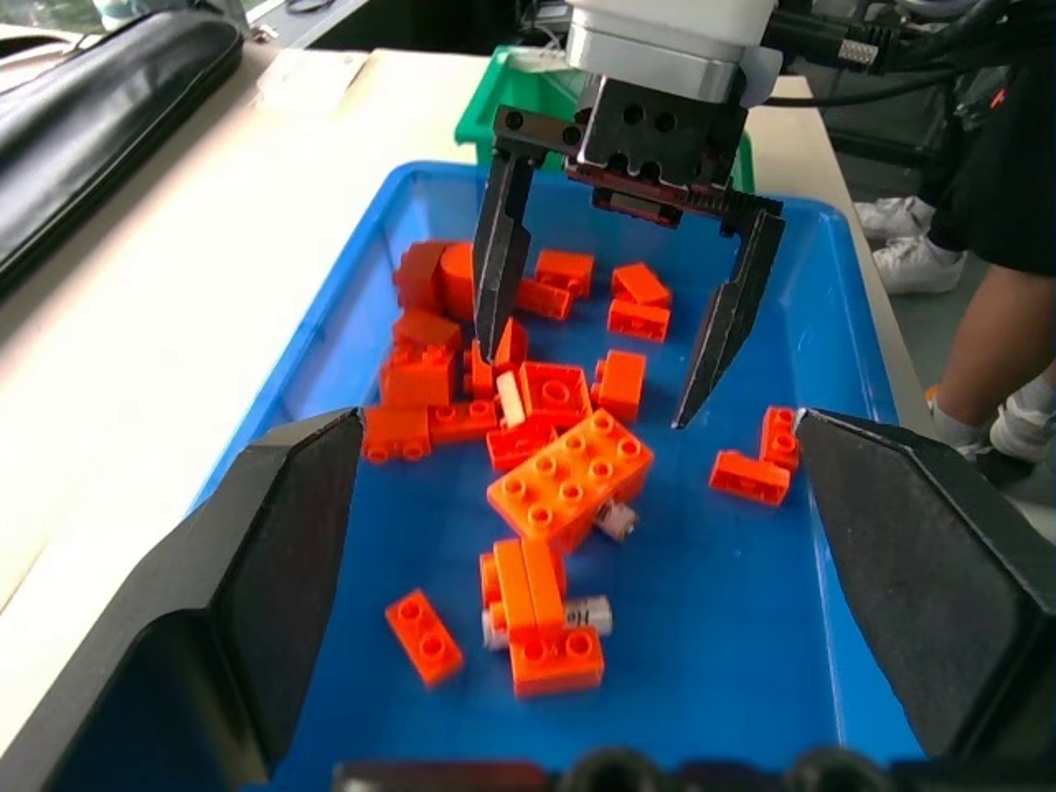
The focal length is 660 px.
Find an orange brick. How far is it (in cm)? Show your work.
Pixel: (426, 642)
Endpoints: (400, 601), (448, 676)
Apparent size = √((448 - 400)² + (676 - 601)²) = 89 px
Physical size ≈ 3.1 cm
Depth = focal length · physical size / apparent size = 660 · 3.1 / 89 = 23.0 cm
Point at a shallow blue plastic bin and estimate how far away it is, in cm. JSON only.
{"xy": [738, 659], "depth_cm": 23.1}
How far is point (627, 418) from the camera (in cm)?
29.5
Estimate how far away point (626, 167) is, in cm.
18.7
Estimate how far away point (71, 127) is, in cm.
42.3
